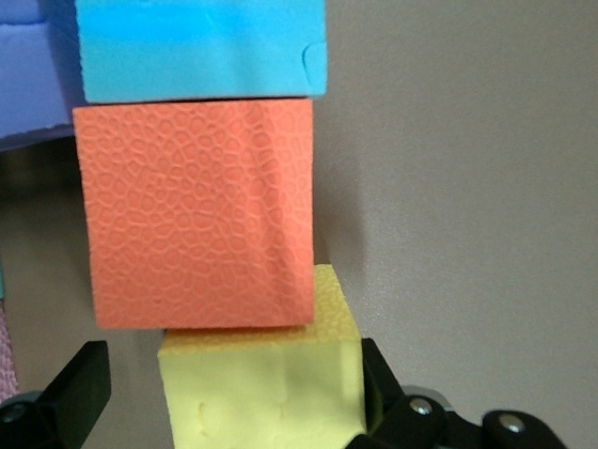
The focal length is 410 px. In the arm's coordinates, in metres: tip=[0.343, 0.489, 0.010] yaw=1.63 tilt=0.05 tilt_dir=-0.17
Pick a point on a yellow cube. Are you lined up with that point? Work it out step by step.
Yellow cube: pixel (262, 384)
Where the gripper would land: (231, 344)
Gap right in the image: about 0.012 m
Gap up in the image: about 0.014 m (measured in the arm's xy plane; from this camera angle, the point appears below the landing spot)
Image right, in the arm's axes = (cos(yaw), sin(yaw)) = (cos(1.63), sin(1.63)) = (-0.059, 0.998)
Image up, in the arm's axes = (-sin(yaw), cos(yaw)) = (-0.998, -0.059)
Move = gap right * image right + gap up * image up = 0.012 * (-0.059, 0.998) + 0.014 * (-0.998, -0.059) = (-0.015, 0.011) m
New position = tip + move = (0.343, 0.489) + (-0.015, 0.011) = (0.328, 0.500) m
Distance to move = sqrt((-0.015)^2 + 0.011^2) = 0.019 m
Lined up (within 0.02 m)? 0.019 < 0.02, so yes
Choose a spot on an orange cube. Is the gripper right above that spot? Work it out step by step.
Orange cube: pixel (198, 219)
Where the gripper would land: (231, 344)
Gap right in the image: about -0.004 m
Gap up in the image: about 0.062 m
Image right, in the arm's axes = (cos(yaw), sin(yaw)) = (cos(1.63), sin(1.63)) = (-0.059, 0.998)
Image up, in the arm's axes = (-sin(yaw), cos(yaw)) = (-0.998, -0.059)
Move = gap right * image right + gap up * image up = -0.004 * (-0.059, 0.998) + 0.062 * (-0.998, -0.059) = (-0.062, -0.008) m
New position = tip + move = (0.343, 0.489) + (-0.062, -0.008) = (0.281, 0.481) m
Distance to move = sqrt((-0.062)^2 + (-0.008)^2) = 0.063 m
Lined up (within 0.02 m)? 0.063 >= 0.02, so no
